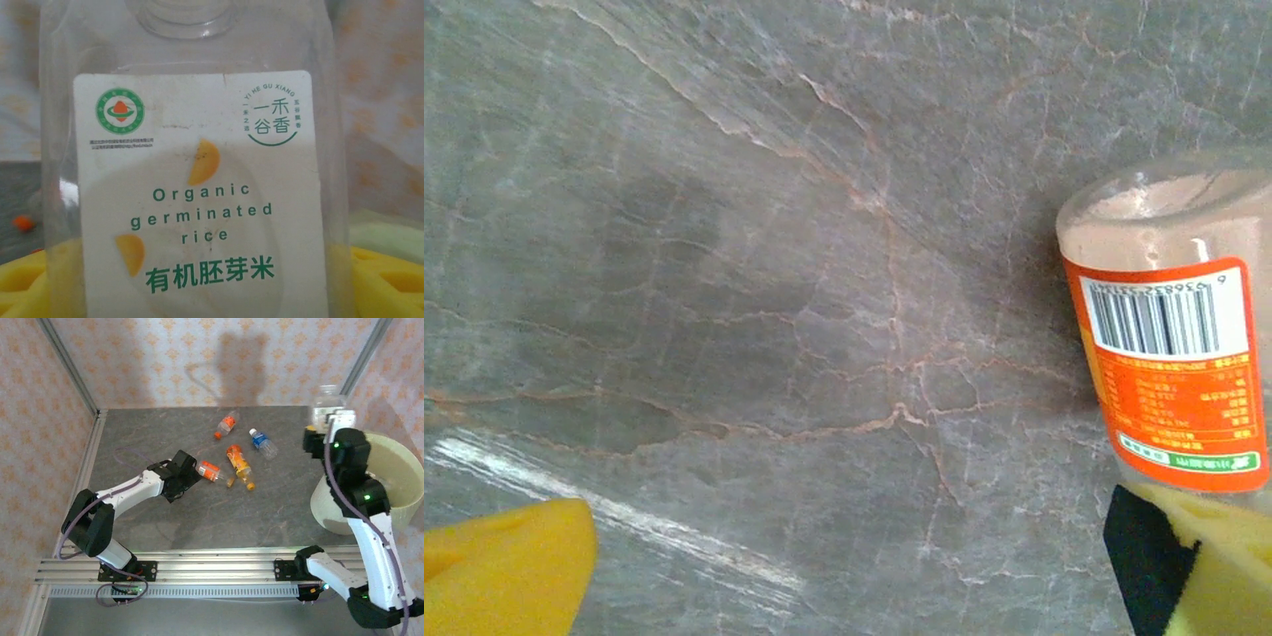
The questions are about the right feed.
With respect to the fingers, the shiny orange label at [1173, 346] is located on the right.
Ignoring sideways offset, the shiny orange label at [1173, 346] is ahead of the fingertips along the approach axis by 0.048 m.
